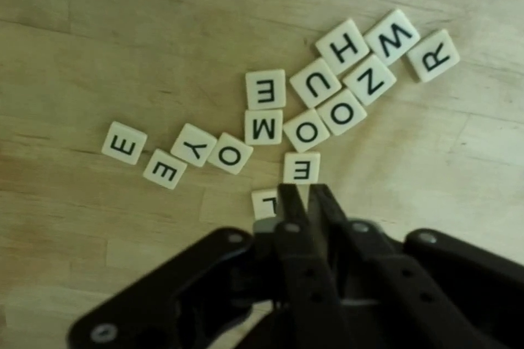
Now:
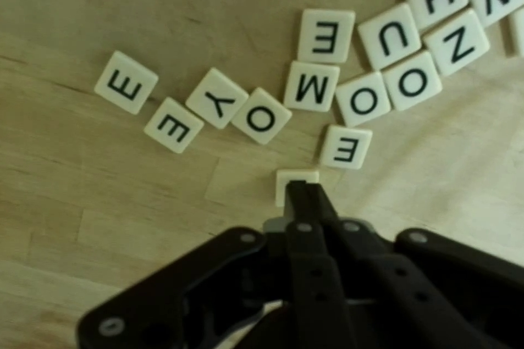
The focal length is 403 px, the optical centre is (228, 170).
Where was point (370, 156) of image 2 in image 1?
[323, 172]
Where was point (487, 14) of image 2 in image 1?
[387, 56]
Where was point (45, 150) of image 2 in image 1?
[72, 199]
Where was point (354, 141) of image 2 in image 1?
[307, 162]
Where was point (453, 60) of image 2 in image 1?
[370, 92]
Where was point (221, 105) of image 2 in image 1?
[197, 149]
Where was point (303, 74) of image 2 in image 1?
[255, 119]
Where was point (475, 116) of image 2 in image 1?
[402, 130]
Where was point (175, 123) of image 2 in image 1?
[165, 167]
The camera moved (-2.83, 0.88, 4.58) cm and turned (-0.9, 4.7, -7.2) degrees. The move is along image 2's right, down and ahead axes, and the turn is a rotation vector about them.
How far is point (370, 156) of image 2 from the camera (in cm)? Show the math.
Match in image 1: (323, 172)
Lens distortion: small
Without the rotation = (323, 172) rotated by (0.9, -4.7, 7.2) degrees = (288, 175)
Shift in x = 288 − 370 = -82 px
Pixels from centre = 288 − 228 = 60 px
Depth = (focal length × move right − pixels from centre × move ahead) ÷ shift = (403 × (-2.83) − 60 × 4.58) ÷ (-82) = (-1140.49 − 274.8) ÷ (-82) = -1415.29 ÷ (-82) = 17.3 cm
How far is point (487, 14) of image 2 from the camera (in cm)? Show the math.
Match in image 1: (387, 56)
Lens distortion: small
Without the rotation = (387, 56) rotated by (0.9, -4.7, 7.2) degrees = (363, 71)
Shift in x = 363 − 487 = -124 px
Pixels from centre = 363 − 228 = 135 px
Depth = (focal length × move right − pixels from centre × move ahead) ÷ shift = (403 × (-2.83) − 135 × 4.58) ÷ (-124) = (-1140.49 − 618.3) ÷ (-124) = -1758.79 ÷ (-124) = 14.2 cm
